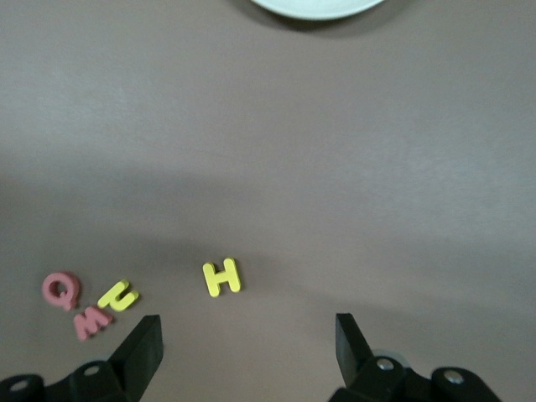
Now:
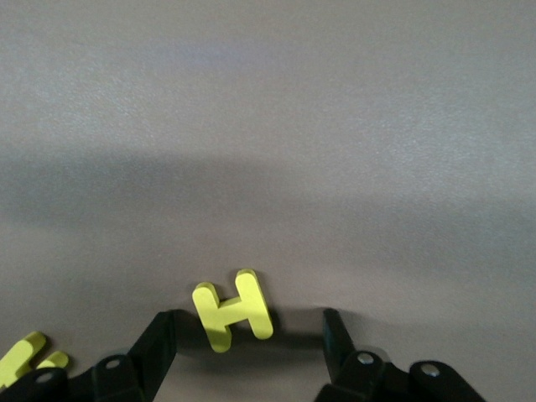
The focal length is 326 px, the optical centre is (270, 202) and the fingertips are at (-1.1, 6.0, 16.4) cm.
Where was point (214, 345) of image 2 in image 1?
[211, 292]
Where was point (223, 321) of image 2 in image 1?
[216, 281]
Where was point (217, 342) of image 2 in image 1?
[213, 291]
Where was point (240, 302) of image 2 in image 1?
[225, 273]
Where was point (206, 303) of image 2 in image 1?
[209, 271]
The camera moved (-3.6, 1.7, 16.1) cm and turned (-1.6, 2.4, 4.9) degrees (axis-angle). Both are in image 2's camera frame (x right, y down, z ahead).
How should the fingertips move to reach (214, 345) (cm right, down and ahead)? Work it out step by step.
In image 1: (211, 292)
Lens distortion: small
With the camera's turn undone = (211, 292) rotated by (1.6, -2.4, -4.9) degrees = (205, 288)
Parallax in y = 288 − 345 = -57 px
Pixels from centre = 288 − 202 = 86 px
Depth = (focal length × move down − pixels from centre × move ahead) / parallax = (326 × 1.7 − 86 × 16.1) / (-57) = (554.2 − 1384.6) / (-57) = -830.4 / (-57) = 14.6 cm
Right of the camera = (x − centre x) × depth / focal length = (214 − 270) × 14.6 / 326 = -2.5 cm
Down from the camera = (y − centre y) × depth / focal length = (345 − 202) × 14.6 / 326 = 6.4 cm
Offset = (right, down, depth) − fingertips = (-2.5, 6.4, 14.6) − (-1.1, 6.0, 16.4) = (-1.4, 0.4, -1.8) cm
Between the fingers? yes
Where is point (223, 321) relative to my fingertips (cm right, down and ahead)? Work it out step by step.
In image 1: (216, 281)
Lens distortion: small
With the camera's turn undone = (216, 281) rotated by (1.6, -2.4, -4.9) degrees = (209, 277)
Parallax in y = 277 − 321 = -44 px
Pixels from centre = 277 − 202 = 75 px
Depth = (focal length × move down − pixels from centre × move ahead) / parallax = (326 × 1.7 − 75 × 16.1) / (-44) = (554.2 − 1207.5) / (-44) = -653.3 / (-44) = 14.8 cm
Right of the camera = (x − centre x) × depth / focal length = (223 − 270) × 14.8 / 326 = -2.1 cm
Down from the camera = (y − centre y) × depth / focal length = (321 − 202) × 14.8 / 326 = 5.4 cm
Offset = (right, down, depth) − fingertips = (-2.1, 5.4, 14.8) − (-1.1, 6.0, 16.4) = (-1.0, -0.6, -1.6) cm
Between the fingers? yes
